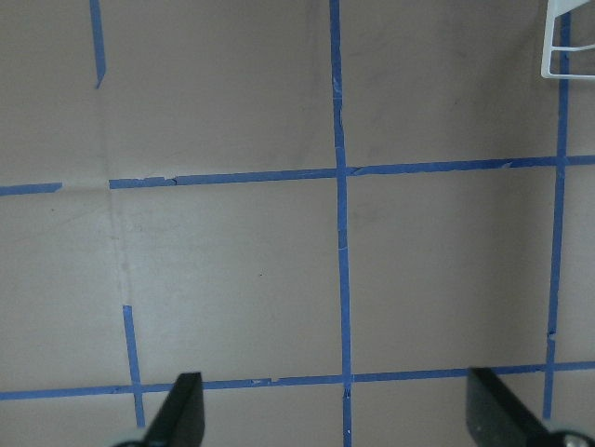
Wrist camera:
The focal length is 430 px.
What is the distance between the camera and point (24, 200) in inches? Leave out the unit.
18.4
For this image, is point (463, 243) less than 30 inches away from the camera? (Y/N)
Y
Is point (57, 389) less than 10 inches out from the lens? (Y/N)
N
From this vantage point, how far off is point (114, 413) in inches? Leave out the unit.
20.1
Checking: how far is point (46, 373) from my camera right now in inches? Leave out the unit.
19.8
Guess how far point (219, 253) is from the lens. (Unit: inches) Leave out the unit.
18.9
